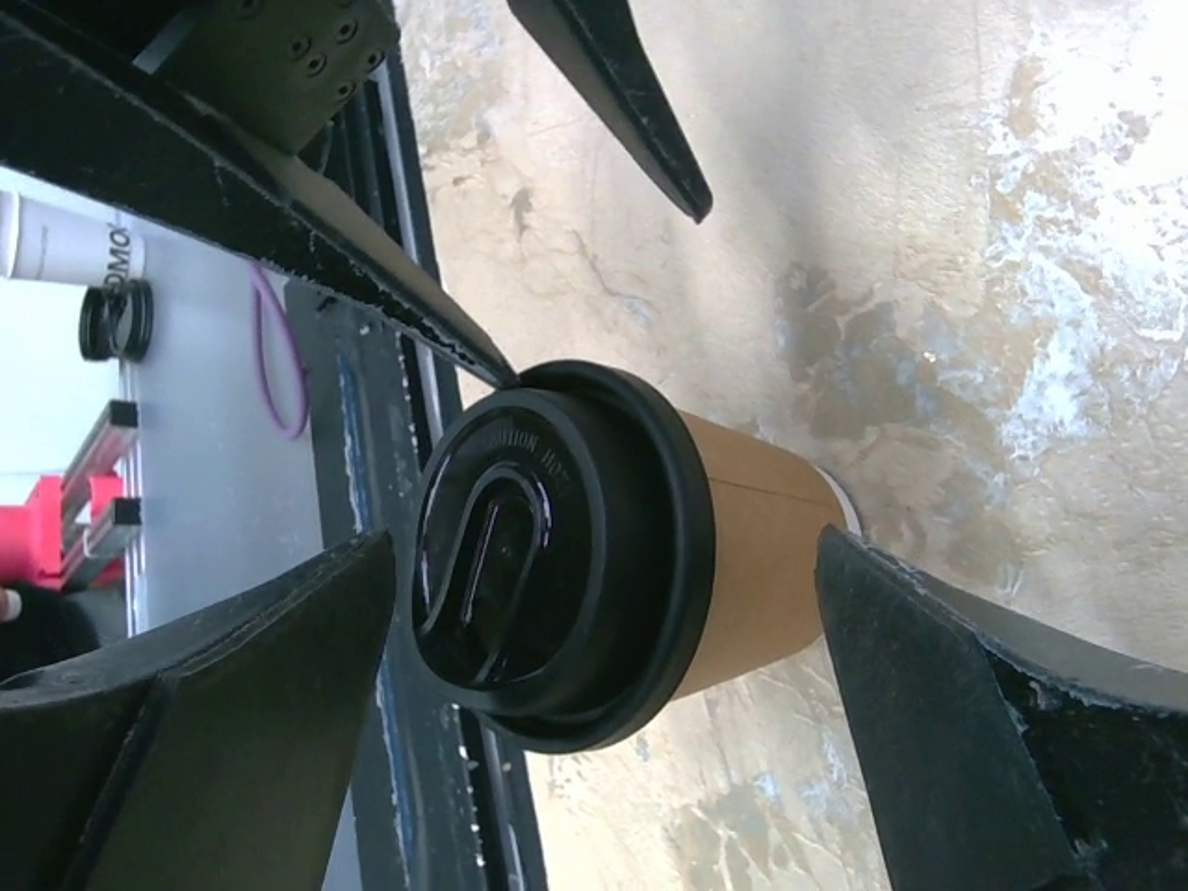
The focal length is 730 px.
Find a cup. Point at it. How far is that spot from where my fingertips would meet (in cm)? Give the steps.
Where the fingertips would meet: at (601, 545), depth ≈ 14.9 cm
Cup: at (60, 245), depth ≈ 72.4 cm
Ahead = object depth - fingertip depth = 72.4 - 14.9 = 57.5 cm
Right of the fingertips ≈ -54.9 cm
Down from the fingertips ≈ -23.0 cm
Distance = √(ahead² + right² + down²) = √(57.5² + (-54.9)² + (-23.0)²) = 82.8 cm
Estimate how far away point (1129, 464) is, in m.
0.170
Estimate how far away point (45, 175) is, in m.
0.109
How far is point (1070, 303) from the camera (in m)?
0.181
